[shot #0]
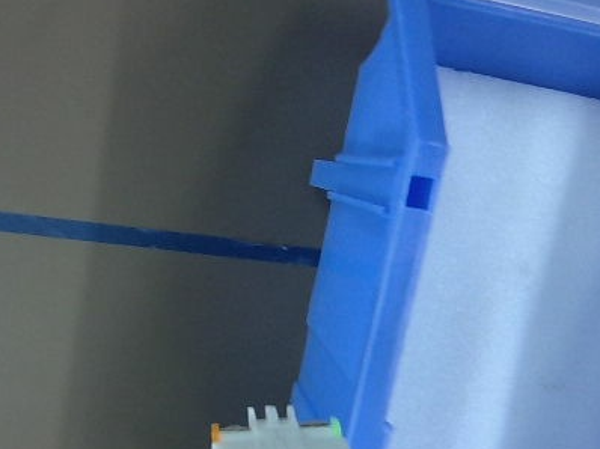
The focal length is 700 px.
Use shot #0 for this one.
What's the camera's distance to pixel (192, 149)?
347 mm
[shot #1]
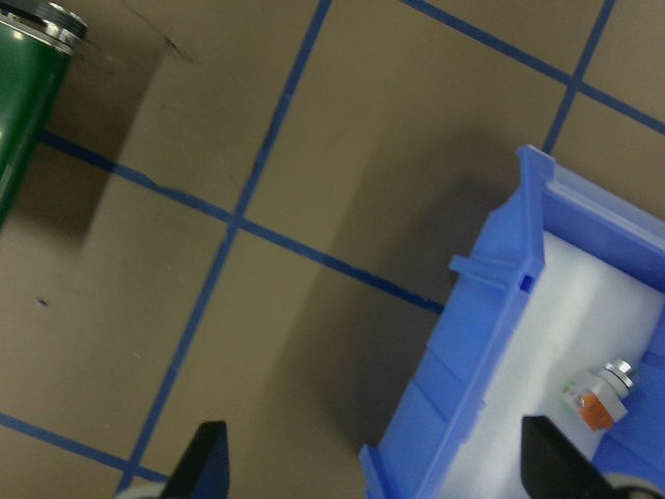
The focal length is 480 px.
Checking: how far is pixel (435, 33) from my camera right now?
431 mm
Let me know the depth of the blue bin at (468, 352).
354 mm
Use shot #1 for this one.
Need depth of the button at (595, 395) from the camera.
443 mm
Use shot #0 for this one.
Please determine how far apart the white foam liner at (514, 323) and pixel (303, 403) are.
127 mm
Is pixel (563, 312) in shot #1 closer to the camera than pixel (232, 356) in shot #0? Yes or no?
No
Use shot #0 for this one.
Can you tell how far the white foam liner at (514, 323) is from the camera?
384 mm
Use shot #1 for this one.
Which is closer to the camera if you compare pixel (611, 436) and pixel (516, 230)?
Pixel (516, 230)
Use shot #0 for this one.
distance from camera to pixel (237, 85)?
348 mm
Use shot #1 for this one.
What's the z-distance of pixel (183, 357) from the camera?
431 mm
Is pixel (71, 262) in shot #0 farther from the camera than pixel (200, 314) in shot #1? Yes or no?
No
